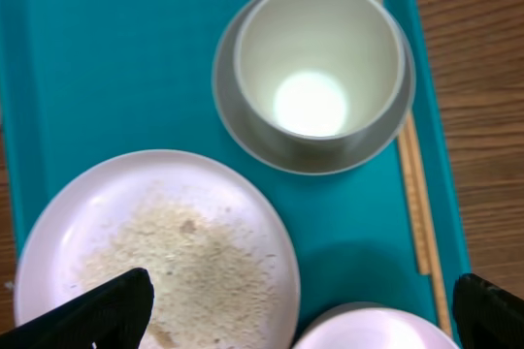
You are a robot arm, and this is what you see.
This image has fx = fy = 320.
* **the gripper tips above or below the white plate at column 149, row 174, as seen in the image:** Below.
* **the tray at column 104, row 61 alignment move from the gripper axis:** 152mm left, 45mm up.
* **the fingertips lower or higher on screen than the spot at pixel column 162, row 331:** Higher.
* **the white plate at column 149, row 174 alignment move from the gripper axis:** 110mm left, 26mm down.
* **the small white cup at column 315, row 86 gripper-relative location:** 8mm right, 30mm up, 161mm forward.
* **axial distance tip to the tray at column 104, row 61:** 179mm.
